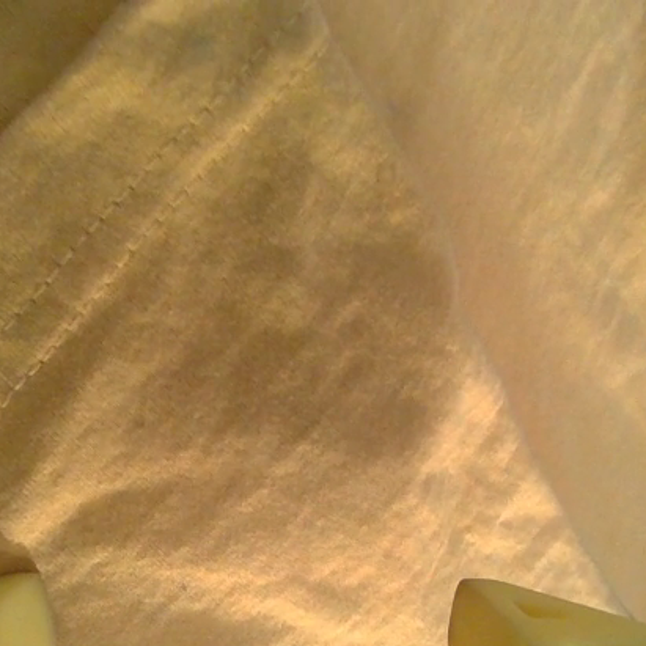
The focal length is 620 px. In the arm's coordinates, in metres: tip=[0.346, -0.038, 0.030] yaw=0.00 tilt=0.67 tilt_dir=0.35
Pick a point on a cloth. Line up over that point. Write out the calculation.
Cloth: pixel (260, 321)
Going straight down, the gripper lands at: (204, 574)
Offset right in the picture ≈ 0.014 m
Offset up in the picture ≈ 0.040 m
Picture right, in the arm's axes = (cos(yaw), sin(yaw)) = (cos(0.00), sin(0.00)) = (1.000, 0.000)
Picture up, in the arm's axes = (-sin(yaw), cos(yaw)) = (0.000, 1.000)
Move = offset right · picture right + offset up · picture up = 0.014 · (1.000, 0.000) + 0.040 · (0.000, 1.000) = (0.014, 0.040) m
Target = tip + move = (0.346, -0.038) + (0.014, 0.040) = (0.360, 0.002) m
Length of the move = √(0.014² + 0.040²) = 0.042 m
Lined up already (within 0.02 m)? 0.042 ≥ 0.02, so no
